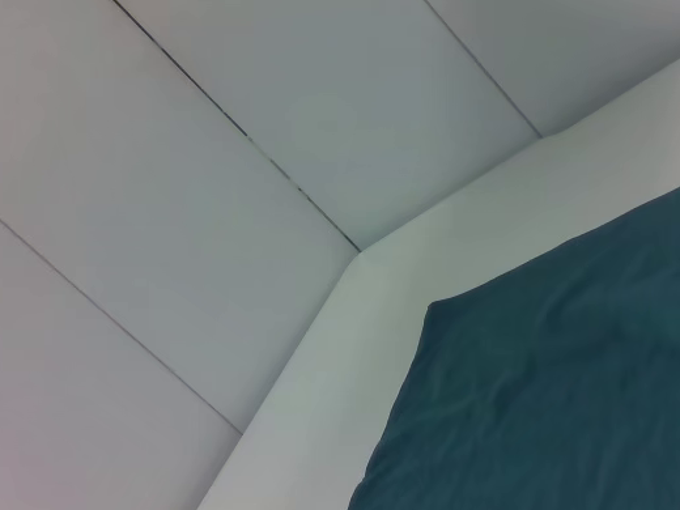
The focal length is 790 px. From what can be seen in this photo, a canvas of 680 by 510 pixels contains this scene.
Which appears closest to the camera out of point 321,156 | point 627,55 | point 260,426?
point 627,55

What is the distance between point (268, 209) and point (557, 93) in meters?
0.469

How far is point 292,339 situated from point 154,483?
0.298 meters

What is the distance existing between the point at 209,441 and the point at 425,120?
509 mm

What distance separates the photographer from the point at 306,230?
124.8 cm

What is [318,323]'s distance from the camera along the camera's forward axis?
1166 millimetres

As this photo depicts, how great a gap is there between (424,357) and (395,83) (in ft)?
1.356

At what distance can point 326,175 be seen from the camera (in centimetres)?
120.6

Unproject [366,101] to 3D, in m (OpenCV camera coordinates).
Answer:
(0.036, -0.207, 1.073)

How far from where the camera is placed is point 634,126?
2.685 ft

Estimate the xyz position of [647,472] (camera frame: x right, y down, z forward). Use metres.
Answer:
(0.169, 0.119, 0.435)

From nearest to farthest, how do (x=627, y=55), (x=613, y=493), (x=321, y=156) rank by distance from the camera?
(x=613, y=493) < (x=627, y=55) < (x=321, y=156)

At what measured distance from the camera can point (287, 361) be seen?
115.5 cm

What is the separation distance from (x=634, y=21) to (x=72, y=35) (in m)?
0.707

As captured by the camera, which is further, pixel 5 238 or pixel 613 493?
pixel 5 238

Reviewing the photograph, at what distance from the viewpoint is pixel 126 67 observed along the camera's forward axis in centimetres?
111.7

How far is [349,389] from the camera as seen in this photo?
878 millimetres

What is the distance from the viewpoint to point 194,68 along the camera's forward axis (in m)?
1.155

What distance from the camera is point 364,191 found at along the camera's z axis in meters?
1.199

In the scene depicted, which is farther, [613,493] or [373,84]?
[373,84]

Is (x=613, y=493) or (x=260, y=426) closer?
(x=613, y=493)

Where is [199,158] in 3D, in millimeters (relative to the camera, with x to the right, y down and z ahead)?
(-204, -140, 1156)

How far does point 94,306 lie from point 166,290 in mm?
102
